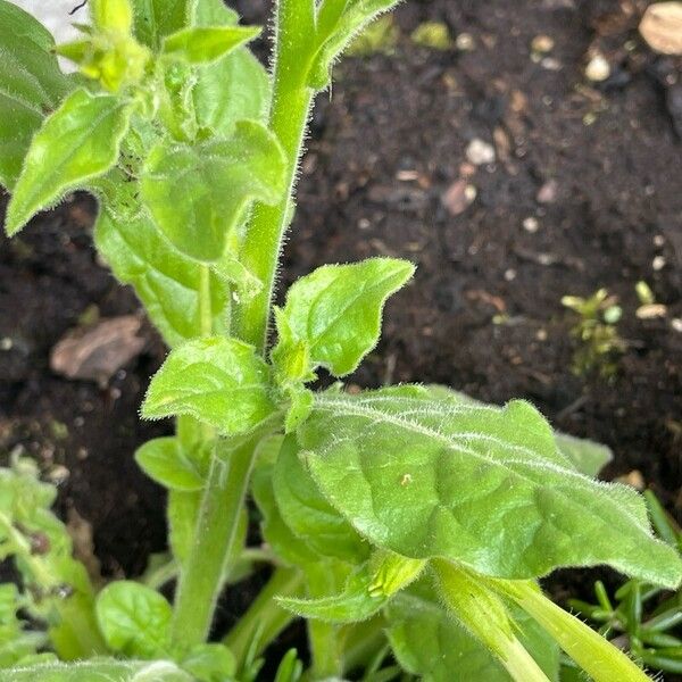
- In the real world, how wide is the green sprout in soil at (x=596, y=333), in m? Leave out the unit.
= 0.014
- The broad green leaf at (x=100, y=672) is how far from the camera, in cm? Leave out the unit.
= 34.9
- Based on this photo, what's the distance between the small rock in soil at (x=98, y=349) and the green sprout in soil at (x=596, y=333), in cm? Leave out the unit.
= 14.9
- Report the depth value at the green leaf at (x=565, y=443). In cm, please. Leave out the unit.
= 42.1
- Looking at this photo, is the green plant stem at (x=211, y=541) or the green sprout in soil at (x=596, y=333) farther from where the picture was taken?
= green sprout in soil
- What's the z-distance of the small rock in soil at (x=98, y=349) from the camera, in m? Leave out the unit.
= 0.462
